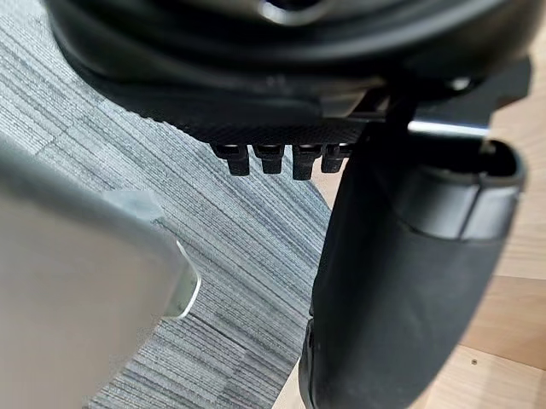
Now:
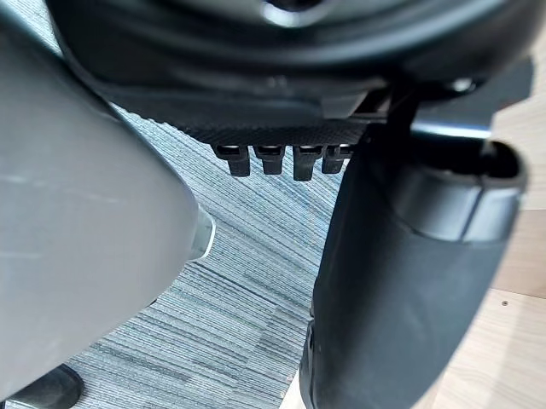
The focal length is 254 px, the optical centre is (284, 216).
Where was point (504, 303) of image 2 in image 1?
[474, 362]
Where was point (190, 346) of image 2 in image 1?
[143, 393]
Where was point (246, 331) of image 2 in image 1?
[209, 378]
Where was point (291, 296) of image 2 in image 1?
[263, 341]
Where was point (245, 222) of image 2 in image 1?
[224, 256]
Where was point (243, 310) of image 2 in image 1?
[209, 354]
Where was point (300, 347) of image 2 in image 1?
[267, 399]
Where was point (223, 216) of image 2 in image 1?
[201, 248]
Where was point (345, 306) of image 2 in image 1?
on the gripper
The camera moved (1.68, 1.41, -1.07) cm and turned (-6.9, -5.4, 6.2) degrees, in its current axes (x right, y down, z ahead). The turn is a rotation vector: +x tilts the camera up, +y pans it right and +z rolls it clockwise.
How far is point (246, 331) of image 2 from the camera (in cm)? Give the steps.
Match in image 1: (209, 378)
Lens distortion: small
With the camera's turn undone = (209, 378) rotated by (6.9, 5.4, -6.2) degrees = (253, 340)
Shift in y = 340 - 331 = 9 px, too small to triangulate
Depth by eye: about 52.0 cm
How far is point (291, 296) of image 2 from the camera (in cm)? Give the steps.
Match in image 1: (263, 341)
Lens distortion: small
With the camera's turn undone = (263, 341) rotated by (6.9, 5.4, -6.2) degrees = (299, 305)
Shift in y = 305 - 296 = 9 px, too small to triangulate
Depth by eye: about 56.0 cm
